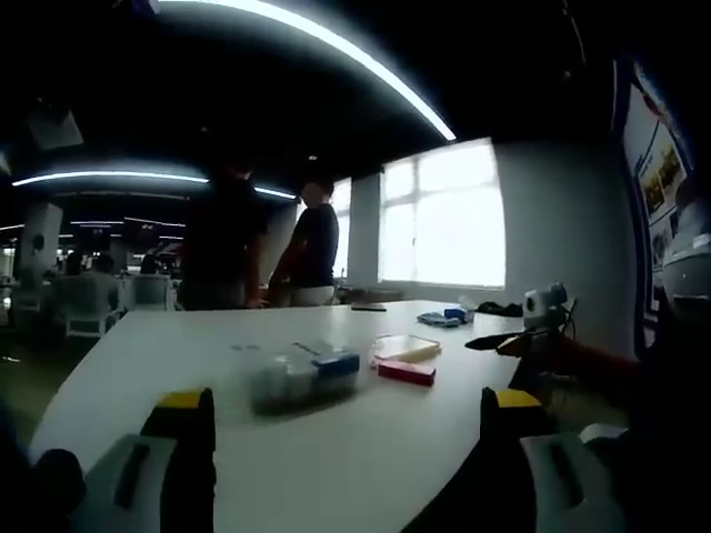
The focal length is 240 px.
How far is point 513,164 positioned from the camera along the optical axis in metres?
1.915

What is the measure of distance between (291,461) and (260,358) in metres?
0.172

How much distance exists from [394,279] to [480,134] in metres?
2.303

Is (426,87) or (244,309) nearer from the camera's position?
(244,309)

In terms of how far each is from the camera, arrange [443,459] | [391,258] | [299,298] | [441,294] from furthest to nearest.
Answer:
[391,258]
[441,294]
[299,298]
[443,459]

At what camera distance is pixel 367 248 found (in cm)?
358.1

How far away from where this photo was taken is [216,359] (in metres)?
0.441

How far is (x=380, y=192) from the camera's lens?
11.078 ft

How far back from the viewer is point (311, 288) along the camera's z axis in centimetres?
155.4

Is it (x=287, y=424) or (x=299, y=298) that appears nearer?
(x=287, y=424)

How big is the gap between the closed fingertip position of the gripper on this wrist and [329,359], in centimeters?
24.4

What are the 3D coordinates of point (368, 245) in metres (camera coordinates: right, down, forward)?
(0.240, -0.530, 3.565)

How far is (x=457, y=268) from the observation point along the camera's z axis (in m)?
2.541

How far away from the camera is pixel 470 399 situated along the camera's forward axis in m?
0.320

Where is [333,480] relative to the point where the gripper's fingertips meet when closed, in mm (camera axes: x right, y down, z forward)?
(-15, 140, 40)

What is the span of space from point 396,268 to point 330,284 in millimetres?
1765

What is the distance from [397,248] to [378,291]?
0.658 meters

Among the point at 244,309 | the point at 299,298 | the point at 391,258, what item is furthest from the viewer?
the point at 391,258

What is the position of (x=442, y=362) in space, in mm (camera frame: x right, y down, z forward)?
(214, 194, 507)

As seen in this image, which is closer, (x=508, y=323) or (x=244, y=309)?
(x=508, y=323)

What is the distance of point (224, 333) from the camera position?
654 mm

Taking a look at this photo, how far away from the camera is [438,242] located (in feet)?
8.972

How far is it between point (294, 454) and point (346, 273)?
3757mm

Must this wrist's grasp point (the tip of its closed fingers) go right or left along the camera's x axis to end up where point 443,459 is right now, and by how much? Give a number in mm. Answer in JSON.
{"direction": "right", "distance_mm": 102}

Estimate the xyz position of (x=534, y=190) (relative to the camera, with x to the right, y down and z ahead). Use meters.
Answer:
(1.907, -0.945, 1.772)

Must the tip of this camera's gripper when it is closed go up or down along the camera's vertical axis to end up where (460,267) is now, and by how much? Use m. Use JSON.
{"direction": "up", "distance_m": 0.208}

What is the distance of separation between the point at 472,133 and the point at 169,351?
10.974ft
